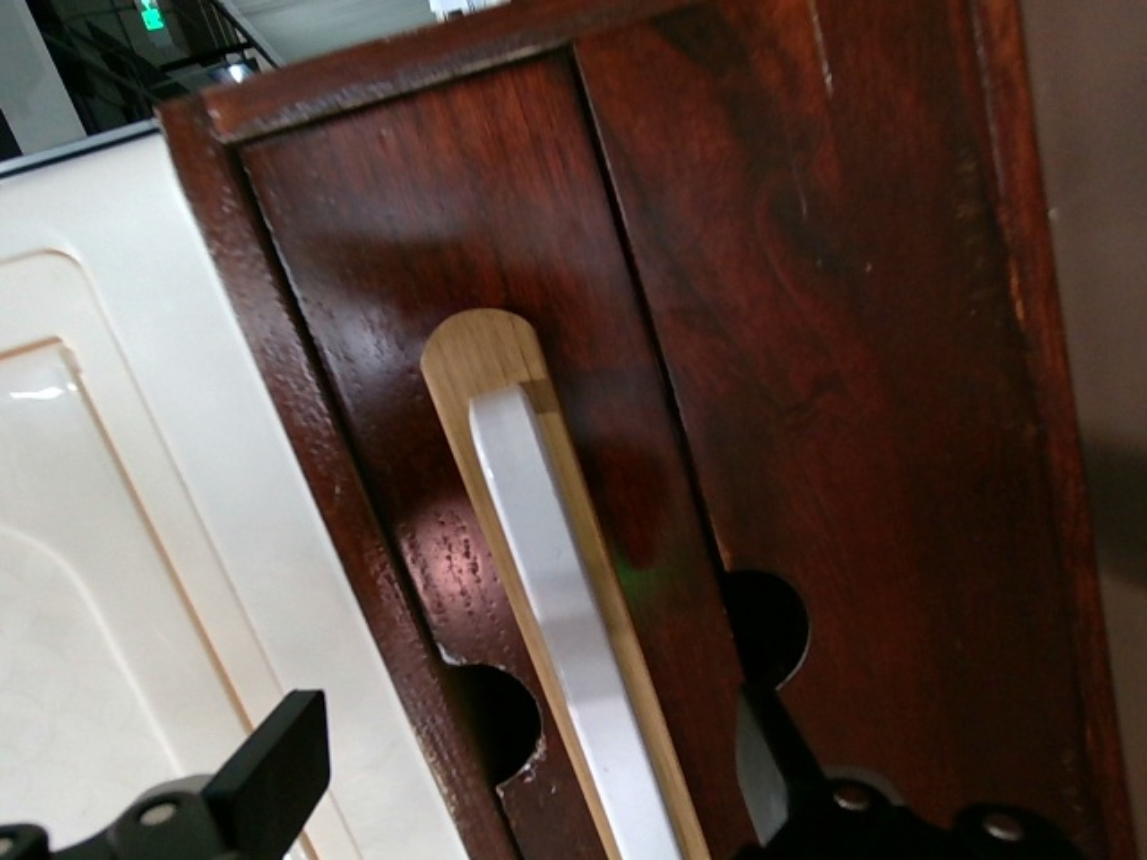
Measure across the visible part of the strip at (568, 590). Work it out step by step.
Physical span ~ 2.9 cm
Endpoints: (512, 609), (614, 575)
Span in the image = sqrt((614 - 512)**2 + (609 - 575)**2) = 108 px
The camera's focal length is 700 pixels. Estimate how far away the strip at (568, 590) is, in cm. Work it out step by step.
Depth = focal length * physical span / span in the image = 700 * 2.9 / 108 = 18.8 cm
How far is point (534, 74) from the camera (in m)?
0.163
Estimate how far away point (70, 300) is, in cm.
16.1
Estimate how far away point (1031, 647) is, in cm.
21.4
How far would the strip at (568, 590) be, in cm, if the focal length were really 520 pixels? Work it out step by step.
Depth = focal length * physical span / span in the image = 520 * 2.9 / 108 = 14.0 cm
